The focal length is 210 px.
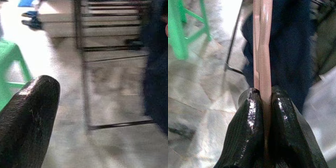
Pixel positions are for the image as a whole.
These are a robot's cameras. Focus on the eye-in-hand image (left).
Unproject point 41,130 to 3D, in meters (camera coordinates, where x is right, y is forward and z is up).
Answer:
(-0.015, 0.081, -0.017)

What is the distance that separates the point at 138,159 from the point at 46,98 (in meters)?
0.952

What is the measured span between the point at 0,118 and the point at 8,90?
0.909 m

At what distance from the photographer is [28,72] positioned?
1101 mm

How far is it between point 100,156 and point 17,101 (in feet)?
3.107

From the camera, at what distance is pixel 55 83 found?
9.7cm

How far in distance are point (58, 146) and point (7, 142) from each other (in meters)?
0.991

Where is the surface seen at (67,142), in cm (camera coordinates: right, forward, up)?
(-7.4, 102.5, -27.4)

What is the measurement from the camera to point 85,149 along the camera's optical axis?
993mm

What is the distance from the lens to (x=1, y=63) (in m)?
0.884

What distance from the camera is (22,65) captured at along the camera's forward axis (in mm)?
1066

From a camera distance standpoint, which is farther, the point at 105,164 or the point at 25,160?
the point at 105,164

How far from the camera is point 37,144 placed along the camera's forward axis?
0.079m

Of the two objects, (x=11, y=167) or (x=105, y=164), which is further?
(x=105, y=164)

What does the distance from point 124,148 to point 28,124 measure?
38.75 inches

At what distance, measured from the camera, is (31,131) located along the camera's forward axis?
7.2 cm

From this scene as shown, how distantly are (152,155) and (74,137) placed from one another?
0.376 m

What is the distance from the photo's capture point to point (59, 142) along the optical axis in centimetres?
103.0

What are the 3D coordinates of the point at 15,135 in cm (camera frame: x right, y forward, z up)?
(-1.9, 6.4, -1.5)

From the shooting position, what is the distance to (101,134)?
41.39 inches
